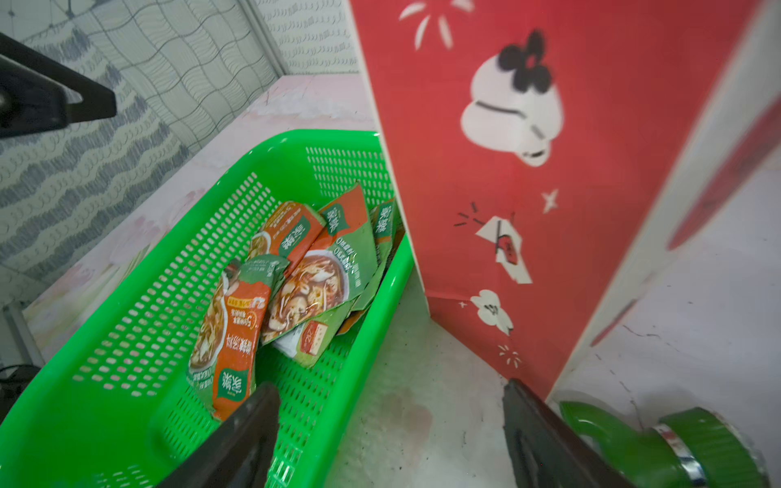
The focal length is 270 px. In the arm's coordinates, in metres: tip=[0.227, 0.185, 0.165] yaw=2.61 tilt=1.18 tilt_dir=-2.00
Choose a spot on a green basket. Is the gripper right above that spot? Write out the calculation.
Green basket: pixel (107, 421)
Where the gripper would land: (437, 444)
Error right in the picture ≈ -0.293 m
Error up in the picture ≈ 0.017 m
Picture right, in the arm's axes = (cos(yaw), sin(yaw)) = (cos(2.61), sin(2.61)) = (-0.862, 0.507)
Picture up, in the arm's axes = (-sin(yaw), cos(yaw)) = (-0.507, -0.862)
Move = error right · picture right + error up · picture up = -0.293 · (-0.862, 0.507) + 0.017 · (-0.507, -0.862) = (0.244, -0.163) m
New position = tip + move = (0.227, 0.185) + (0.244, -0.163) = (0.471, 0.022) m
Length of the move = √(0.244² + (-0.163)²) = 0.293 m
Lined up (within 0.02 m)? 0.293 ≥ 0.02, so no
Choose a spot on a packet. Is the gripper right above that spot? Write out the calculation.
Packet: pixel (221, 371)
Where the gripper would land: (437, 444)
Error right in the picture ≈ -0.193 m
Error up in the picture ≈ 0.052 m
Picture right, in the arm's axes = (cos(yaw), sin(yaw)) = (cos(2.61), sin(2.61)) = (-0.862, 0.507)
Picture up, in the arm's axes = (-sin(yaw), cos(yaw)) = (-0.507, -0.862)
Move = error right · picture right + error up · picture up = -0.193 · (-0.862, 0.507) + 0.052 · (-0.507, -0.862) = (0.140, -0.143) m
New position = tip + move = (0.227, 0.185) + (0.140, -0.143) = (0.367, 0.042) m
Length of the move = √(0.140² + (-0.143)²) = 0.200 m
Lined up (within 0.02 m)? 0.200 ≥ 0.02, so no
